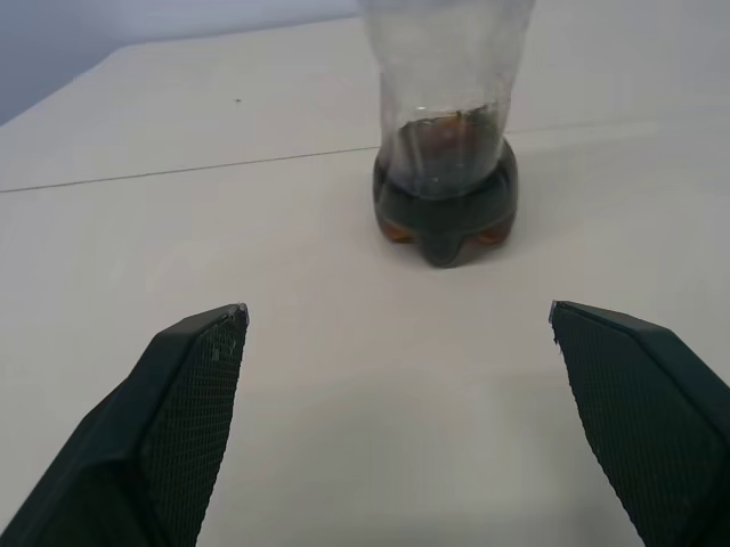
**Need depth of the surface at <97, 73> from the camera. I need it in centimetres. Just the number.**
48.6

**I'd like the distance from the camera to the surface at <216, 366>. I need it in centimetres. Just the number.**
8.2

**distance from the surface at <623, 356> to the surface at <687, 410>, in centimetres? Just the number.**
1.5

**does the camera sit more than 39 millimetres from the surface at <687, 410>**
yes

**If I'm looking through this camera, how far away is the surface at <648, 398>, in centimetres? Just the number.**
6.8

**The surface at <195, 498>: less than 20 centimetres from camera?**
yes

